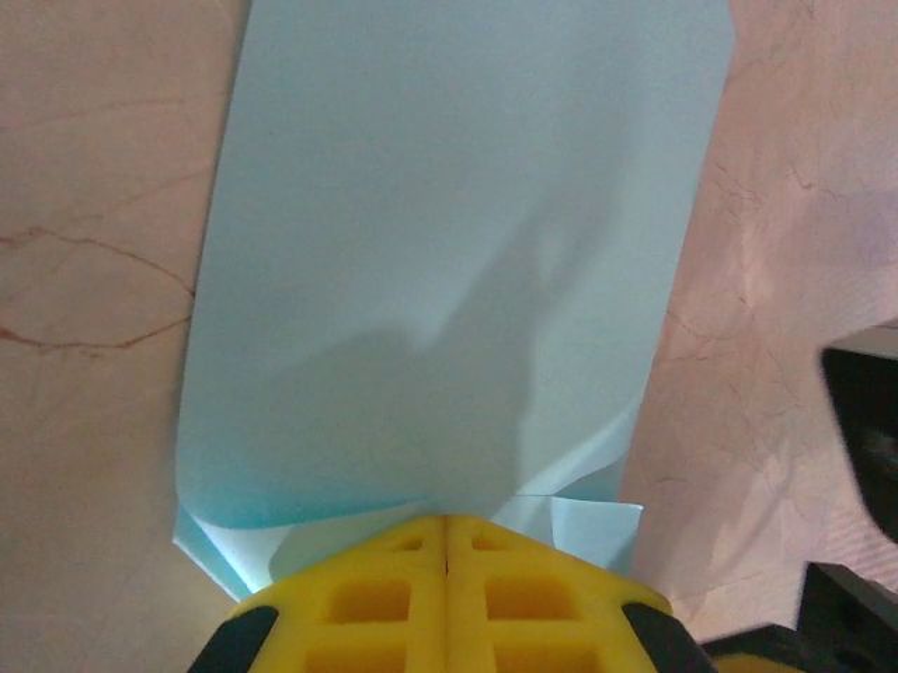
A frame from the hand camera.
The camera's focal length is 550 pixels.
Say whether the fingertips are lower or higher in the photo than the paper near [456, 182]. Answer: The fingertips are lower in the photo.
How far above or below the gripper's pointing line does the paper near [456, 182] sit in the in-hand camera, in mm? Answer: Should be 57 mm up.
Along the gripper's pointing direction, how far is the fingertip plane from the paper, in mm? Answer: About 18 mm.
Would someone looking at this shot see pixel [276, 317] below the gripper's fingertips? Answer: No.
